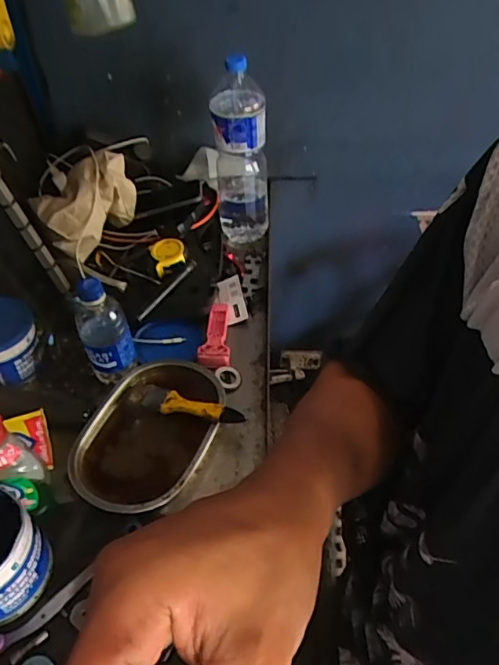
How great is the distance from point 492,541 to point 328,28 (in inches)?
30.14

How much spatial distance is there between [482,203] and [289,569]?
20.9 cm

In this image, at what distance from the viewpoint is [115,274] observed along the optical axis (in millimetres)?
836

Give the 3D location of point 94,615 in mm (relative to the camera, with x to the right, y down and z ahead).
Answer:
(-51, 94, 170)

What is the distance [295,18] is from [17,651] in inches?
32.28

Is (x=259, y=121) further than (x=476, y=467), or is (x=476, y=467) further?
(x=259, y=121)

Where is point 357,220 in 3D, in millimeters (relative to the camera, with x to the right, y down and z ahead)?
(238, -247, 1136)

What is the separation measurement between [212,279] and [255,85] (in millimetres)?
319

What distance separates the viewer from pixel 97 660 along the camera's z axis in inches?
6.45

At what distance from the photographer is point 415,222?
1.129 metres

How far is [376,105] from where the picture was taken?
3.071 ft

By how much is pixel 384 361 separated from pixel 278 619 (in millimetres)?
212

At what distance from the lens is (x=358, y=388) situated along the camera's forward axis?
37.4 centimetres

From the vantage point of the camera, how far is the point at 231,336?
0.781 m

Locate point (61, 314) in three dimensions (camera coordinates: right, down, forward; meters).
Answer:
(-0.280, -0.027, 0.766)

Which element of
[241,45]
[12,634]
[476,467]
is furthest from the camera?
[241,45]

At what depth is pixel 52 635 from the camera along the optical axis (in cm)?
50.1

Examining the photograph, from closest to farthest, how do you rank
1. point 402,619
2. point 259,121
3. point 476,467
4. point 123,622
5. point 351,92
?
1. point 123,622
2. point 476,467
3. point 402,619
4. point 259,121
5. point 351,92

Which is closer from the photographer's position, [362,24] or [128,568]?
[128,568]

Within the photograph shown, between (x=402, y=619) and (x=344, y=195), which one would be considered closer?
(x=402, y=619)

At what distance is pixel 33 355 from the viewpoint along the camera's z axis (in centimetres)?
70.9

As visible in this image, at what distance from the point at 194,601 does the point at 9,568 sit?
1.224ft

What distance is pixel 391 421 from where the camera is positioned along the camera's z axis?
0.378m
